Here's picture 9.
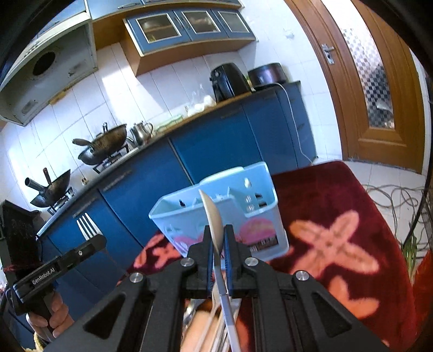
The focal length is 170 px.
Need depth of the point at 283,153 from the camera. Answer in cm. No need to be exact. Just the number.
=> 112
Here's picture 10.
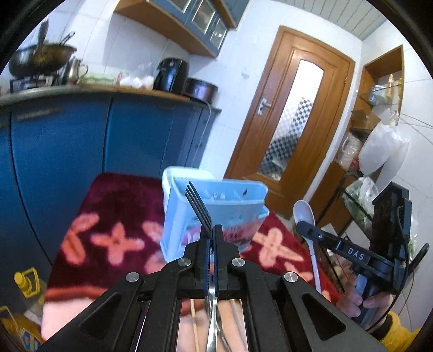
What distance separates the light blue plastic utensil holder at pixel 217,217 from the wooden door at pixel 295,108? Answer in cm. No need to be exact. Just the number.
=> 154
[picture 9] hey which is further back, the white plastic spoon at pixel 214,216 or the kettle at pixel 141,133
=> kettle
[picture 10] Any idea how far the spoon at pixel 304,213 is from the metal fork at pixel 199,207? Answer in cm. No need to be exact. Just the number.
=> 17
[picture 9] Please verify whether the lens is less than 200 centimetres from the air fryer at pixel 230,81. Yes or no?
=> Yes.
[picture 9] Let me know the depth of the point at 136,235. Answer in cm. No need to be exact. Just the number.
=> 68
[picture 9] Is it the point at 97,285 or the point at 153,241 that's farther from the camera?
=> point at 97,285
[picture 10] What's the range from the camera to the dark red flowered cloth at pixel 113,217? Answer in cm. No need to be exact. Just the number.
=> 30
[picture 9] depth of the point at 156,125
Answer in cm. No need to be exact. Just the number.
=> 110
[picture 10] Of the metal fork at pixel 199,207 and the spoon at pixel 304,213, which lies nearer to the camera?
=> metal fork
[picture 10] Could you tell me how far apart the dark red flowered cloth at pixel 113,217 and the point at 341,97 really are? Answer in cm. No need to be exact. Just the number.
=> 189
